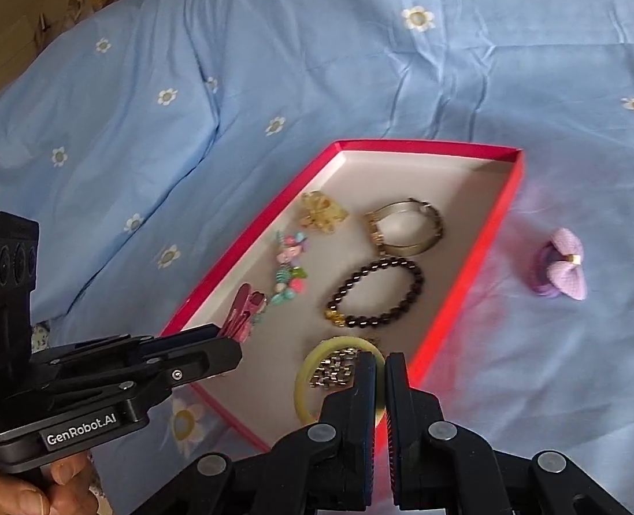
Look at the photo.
From the viewpoint of this photo, the spot at (338, 434) is 7 cm away.
The nearer to the camera, of the spot at (458, 254) and the spot at (324, 460), is the spot at (324, 460).
As the crow flies, the spot at (458, 254) to the spot at (237, 452) is 21 cm.
The distance from the spot at (233, 416) to the spot at (324, 460) is 16 cm.
Comparing how far the spot at (233, 416) and the spot at (364, 35) are from the camera, the farther is the spot at (364, 35).
Depth-wise, of the spot at (237, 452) and the spot at (372, 152), the nearer is the spot at (237, 452).
distance from the spot at (372, 152) to the spot at (364, 35) is roughly 27 cm
